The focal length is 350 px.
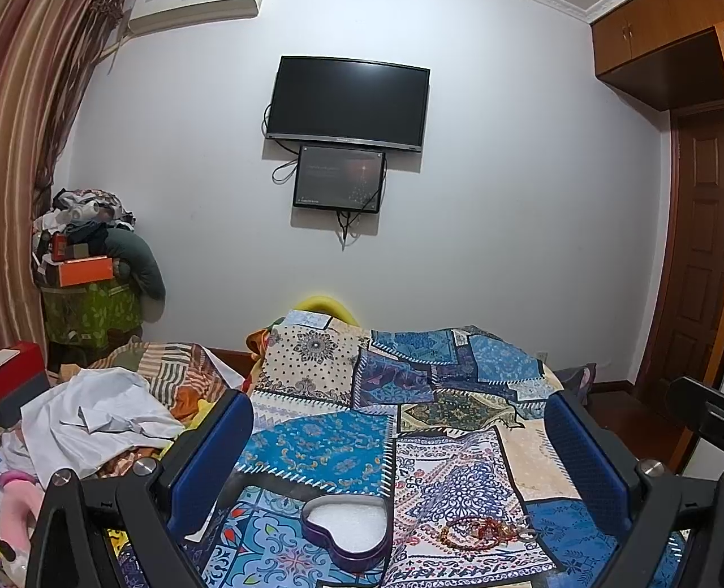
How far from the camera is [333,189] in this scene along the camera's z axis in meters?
1.51

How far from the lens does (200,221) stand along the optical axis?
1592 mm

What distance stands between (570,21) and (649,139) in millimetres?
950

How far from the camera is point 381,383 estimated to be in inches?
32.81

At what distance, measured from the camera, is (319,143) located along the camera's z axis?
1490mm

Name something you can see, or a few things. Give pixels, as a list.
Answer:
- patchwork bedspread [454,383]

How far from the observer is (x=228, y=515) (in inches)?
13.01

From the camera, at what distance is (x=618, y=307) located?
1762mm

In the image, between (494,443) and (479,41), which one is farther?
(479,41)

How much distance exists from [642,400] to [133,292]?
3105 mm

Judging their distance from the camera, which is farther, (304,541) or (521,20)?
(521,20)

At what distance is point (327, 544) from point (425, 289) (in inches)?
58.22

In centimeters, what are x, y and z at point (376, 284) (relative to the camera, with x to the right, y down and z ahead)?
(7.2, -4.8, 168.8)

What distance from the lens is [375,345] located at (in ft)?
3.08

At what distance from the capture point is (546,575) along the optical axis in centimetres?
19.5

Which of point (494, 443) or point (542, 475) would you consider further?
point (494, 443)

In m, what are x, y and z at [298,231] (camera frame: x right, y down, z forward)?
(-0.306, -0.296, 1.623)

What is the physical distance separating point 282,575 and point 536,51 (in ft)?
7.53
